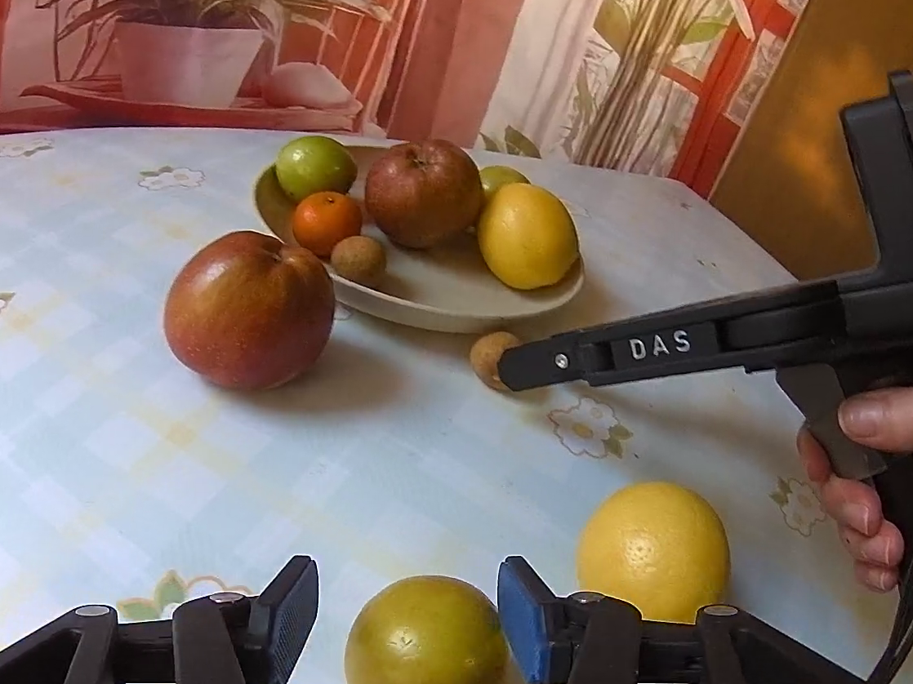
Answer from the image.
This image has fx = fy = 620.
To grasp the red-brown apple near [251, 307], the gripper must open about 6.4 centimetres.
